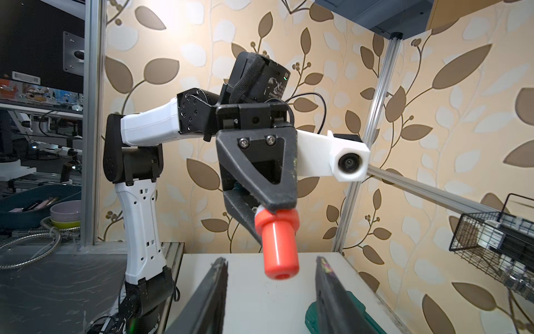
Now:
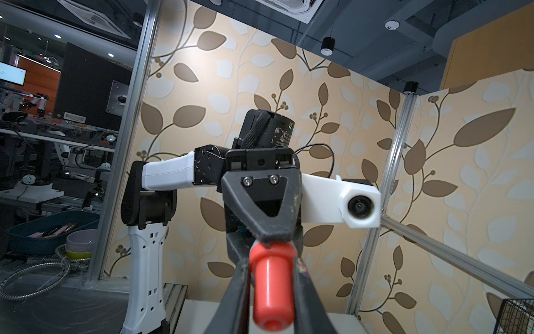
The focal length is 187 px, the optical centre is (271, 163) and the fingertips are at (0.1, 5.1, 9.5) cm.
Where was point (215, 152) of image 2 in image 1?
[201, 97]
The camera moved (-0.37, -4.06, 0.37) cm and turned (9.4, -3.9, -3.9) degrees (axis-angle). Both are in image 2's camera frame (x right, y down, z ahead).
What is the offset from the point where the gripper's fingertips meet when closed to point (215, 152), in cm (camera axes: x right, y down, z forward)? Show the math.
Match in image 1: (201, 97)
Lens distortion: small, but non-square pixels can throw off triangulation
Depth ≈ 26.9 cm
Right of the camera = (x - centre x) × depth / focal length = (215 - 271) × 26.9 / 187 = -8.1 cm
Down from the camera = (y - centre y) × depth / focal length = (152 - 163) × 26.9 / 187 = -1.6 cm
Offset = (right, down, depth) - fingertips = (-8.1, -1.6, 26.9) - (0.1, 5.1, 9.5) = (-8.2, -6.7, 17.4) cm
If I closed now, would that point be between the fingertips? no
